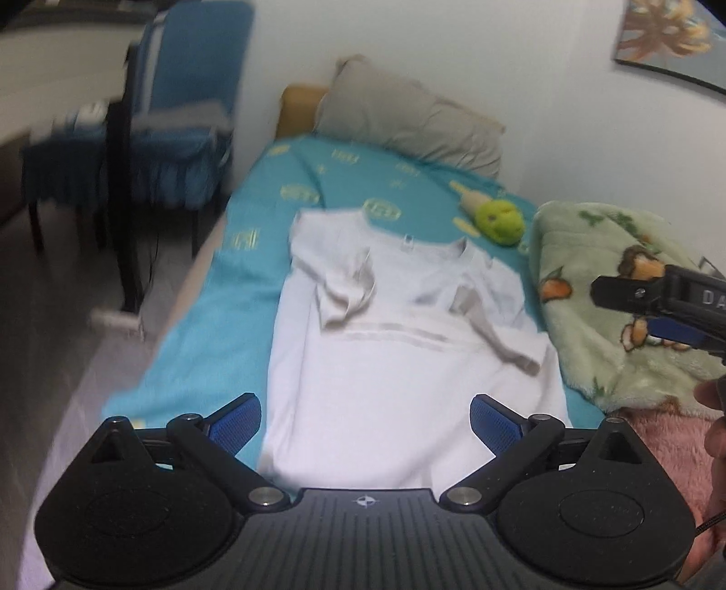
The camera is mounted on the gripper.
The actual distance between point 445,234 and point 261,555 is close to 0.638 m.
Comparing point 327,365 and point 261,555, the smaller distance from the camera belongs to point 261,555.
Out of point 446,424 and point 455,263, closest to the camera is point 446,424.
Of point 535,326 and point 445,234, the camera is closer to point 535,326.
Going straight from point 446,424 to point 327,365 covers 0.115 m.
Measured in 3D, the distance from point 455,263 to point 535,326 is 0.147 m.
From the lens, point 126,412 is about 0.215 m away.
